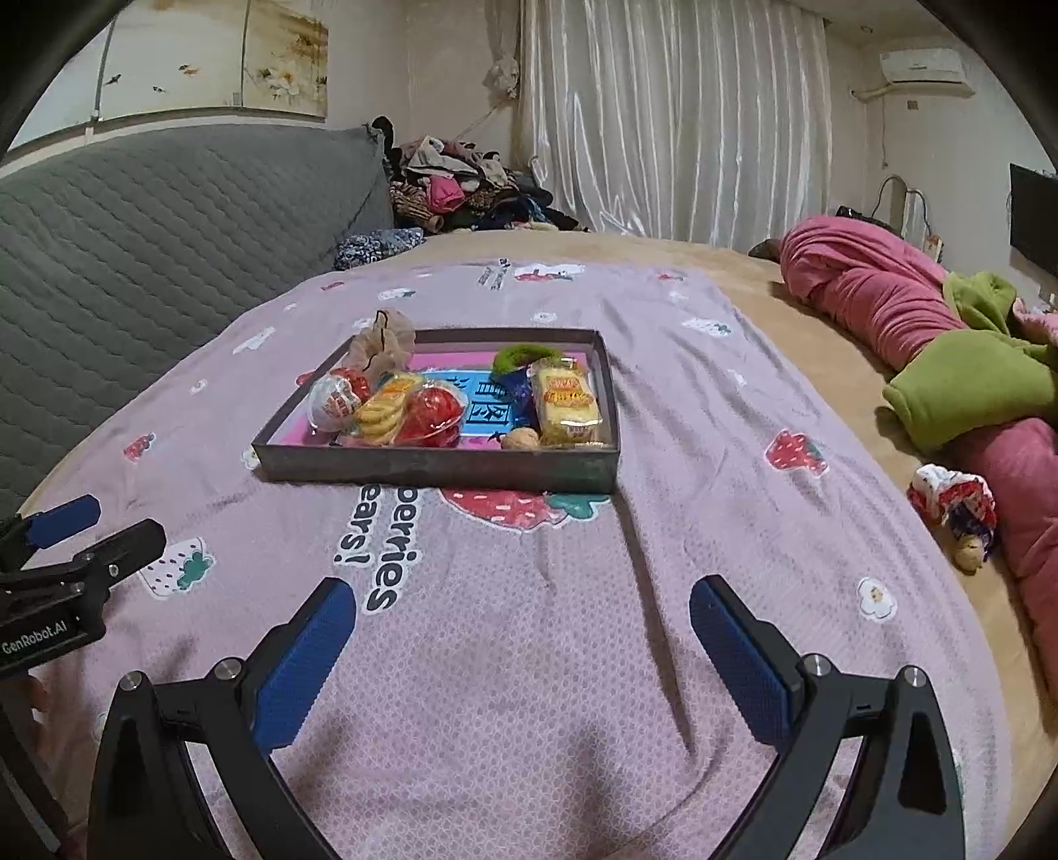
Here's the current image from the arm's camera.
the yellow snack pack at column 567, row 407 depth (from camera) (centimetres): 28
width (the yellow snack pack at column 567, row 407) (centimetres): 4
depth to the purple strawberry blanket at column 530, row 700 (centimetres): 16
